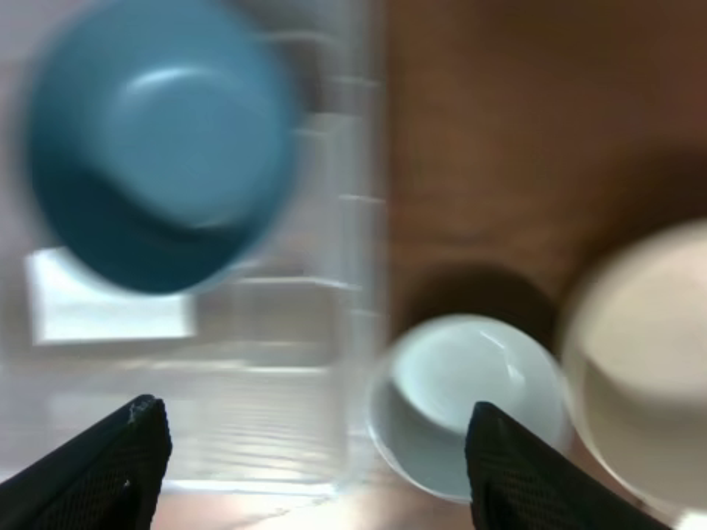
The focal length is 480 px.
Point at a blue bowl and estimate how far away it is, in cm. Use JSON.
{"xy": [165, 109], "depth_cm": 32.7}
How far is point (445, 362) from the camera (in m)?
0.34
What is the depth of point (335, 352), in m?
0.35
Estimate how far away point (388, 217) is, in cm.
33.9
